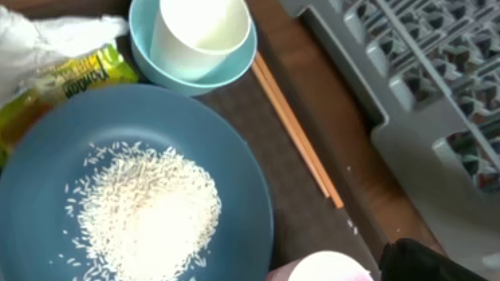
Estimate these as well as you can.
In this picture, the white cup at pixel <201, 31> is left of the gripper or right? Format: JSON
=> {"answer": "right"}
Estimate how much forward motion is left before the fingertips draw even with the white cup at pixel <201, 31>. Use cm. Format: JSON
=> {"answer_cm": 28.1}
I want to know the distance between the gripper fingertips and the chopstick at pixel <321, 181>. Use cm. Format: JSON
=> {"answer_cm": 34.9}
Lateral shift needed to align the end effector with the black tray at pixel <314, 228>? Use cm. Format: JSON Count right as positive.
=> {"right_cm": 11.8}
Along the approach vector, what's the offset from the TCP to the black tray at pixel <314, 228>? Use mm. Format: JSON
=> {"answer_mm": 238}
